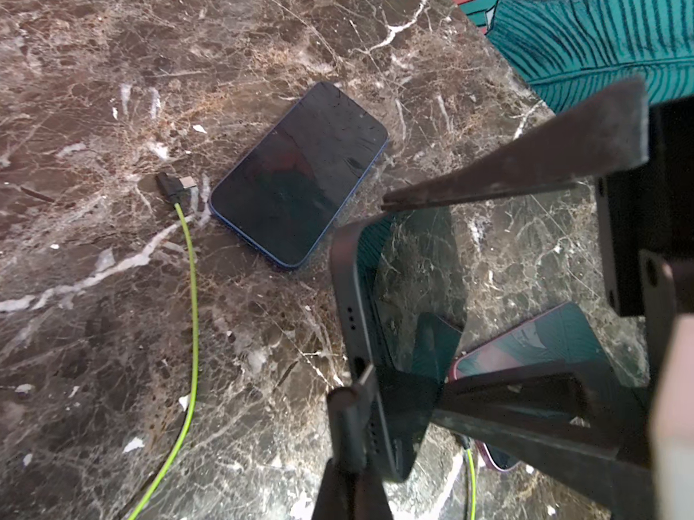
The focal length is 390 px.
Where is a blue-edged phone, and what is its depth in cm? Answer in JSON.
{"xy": [282, 195], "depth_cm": 25.8}
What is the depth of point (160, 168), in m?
0.24
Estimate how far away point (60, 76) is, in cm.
23.7
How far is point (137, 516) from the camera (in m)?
0.17
